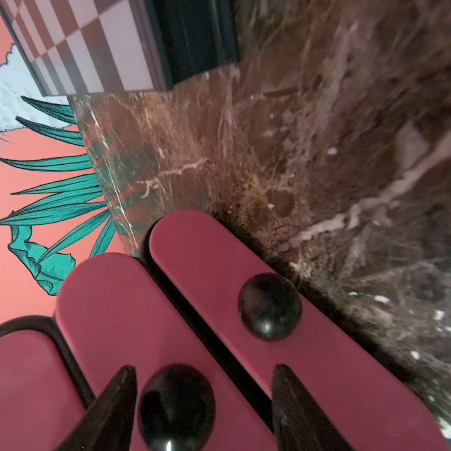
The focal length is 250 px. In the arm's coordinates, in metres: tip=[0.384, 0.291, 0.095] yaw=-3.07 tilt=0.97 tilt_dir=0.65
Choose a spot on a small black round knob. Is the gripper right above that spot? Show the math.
Small black round knob: pixel (268, 303)
Where the gripper would land: (202, 376)
Offset right in the image ≈ -0.003 m
Offset up in the image ≈ -0.005 m (measured parallel to the ground, though from here the point appears above the landing spot)
Image right, in the arm's axes = (cos(yaw), sin(yaw)) = (cos(-3.07), sin(-3.07)) = (-0.997, -0.072)
Image up, in the arm's axes = (-sin(yaw), cos(yaw)) = (0.072, -0.997)
Move = offset right × image right + offset up × image up = -0.003 × (-0.997, -0.072) + (-0.005) × (0.072, -0.997) = (0.003, 0.005) m
Goal = tip + move = (0.384, 0.291) + (0.003, 0.005) = (0.387, 0.296) m
Distance to move = √(0.003² + 0.005²) = 0.006 m
Lined up (within 0.02 m)? 0.006 < 0.02, so yes
